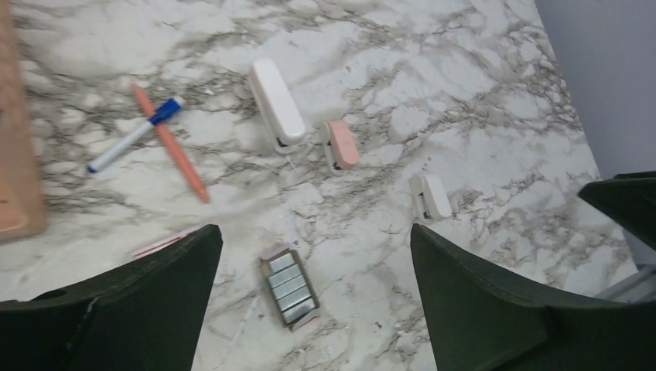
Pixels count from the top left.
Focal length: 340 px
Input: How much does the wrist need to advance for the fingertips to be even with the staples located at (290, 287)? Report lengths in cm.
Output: Approx. 7 cm
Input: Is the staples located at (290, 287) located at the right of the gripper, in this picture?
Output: No
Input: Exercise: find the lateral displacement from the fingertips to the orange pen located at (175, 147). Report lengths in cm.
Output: Left: 15 cm
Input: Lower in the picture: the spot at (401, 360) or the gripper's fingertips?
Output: The spot at (401, 360)
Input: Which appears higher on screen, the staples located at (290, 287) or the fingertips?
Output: The fingertips
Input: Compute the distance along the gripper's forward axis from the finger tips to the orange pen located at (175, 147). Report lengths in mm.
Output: Approx. 171 mm
